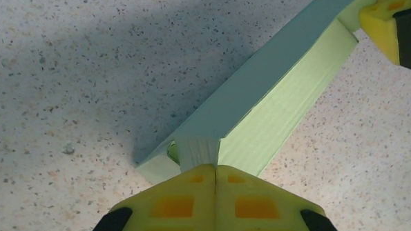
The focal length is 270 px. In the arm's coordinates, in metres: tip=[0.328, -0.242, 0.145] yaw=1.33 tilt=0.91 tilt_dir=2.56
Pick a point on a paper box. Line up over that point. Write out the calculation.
Paper box: pixel (267, 88)
Where the gripper would land: (153, 181)
Offset right in the image ≈ 0.036 m
Offset up in the image ≈ 0.045 m
Image right, in the arm's axes = (cos(yaw), sin(yaw)) = (cos(1.33), sin(1.33)) = (0.238, 0.971)
Image up, in the arm's axes = (-sin(yaw), cos(yaw)) = (-0.971, 0.238)
Move = offset right × image right + offset up × image up = 0.036 × (0.238, 0.971) + 0.045 × (-0.971, 0.238) = (-0.035, 0.046) m
New position = tip + move = (0.328, -0.242) + (-0.035, 0.046) = (0.293, -0.196) m
Distance to move = √((-0.035)² + 0.046²) = 0.058 m
Lined up before the move (within 0.02 m)? 0.058 ≥ 0.02, so no
